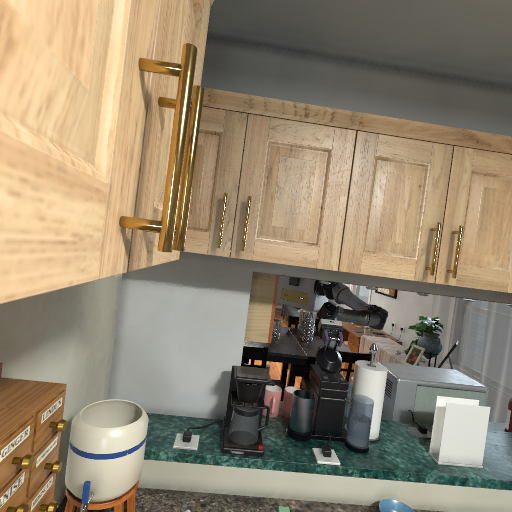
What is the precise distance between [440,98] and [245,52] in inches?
32.89

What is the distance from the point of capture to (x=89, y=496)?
86.3 centimetres

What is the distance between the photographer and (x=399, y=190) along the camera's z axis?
1125mm

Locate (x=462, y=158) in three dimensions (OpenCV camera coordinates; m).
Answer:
(0.672, -0.317, 1.134)

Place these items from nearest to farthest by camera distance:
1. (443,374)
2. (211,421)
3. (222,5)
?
(222,5) → (211,421) → (443,374)

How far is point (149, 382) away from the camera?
1417 millimetres

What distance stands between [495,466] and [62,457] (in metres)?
1.55

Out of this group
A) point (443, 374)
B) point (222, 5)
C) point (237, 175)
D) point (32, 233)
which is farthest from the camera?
point (443, 374)

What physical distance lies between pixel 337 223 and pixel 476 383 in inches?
51.68

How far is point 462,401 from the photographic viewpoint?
1.38 metres

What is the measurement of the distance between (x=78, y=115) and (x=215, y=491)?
1.33 m

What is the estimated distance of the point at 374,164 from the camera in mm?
1116

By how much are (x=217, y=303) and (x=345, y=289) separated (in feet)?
2.85

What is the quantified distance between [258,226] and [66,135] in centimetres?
91.3

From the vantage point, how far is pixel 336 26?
4.043ft

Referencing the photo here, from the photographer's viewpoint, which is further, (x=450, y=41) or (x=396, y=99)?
(x=396, y=99)

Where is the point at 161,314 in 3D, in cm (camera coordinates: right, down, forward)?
(-38.3, 23.7, 141.3)

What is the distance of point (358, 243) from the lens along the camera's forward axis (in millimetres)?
1119

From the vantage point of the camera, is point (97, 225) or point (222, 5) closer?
point (97, 225)

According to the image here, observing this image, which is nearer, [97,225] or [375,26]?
[97,225]

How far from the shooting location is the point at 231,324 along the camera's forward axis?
56.41 inches

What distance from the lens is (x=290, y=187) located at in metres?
1.10

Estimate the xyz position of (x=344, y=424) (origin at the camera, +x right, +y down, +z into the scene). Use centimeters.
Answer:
(39.1, 74.4, 153.7)
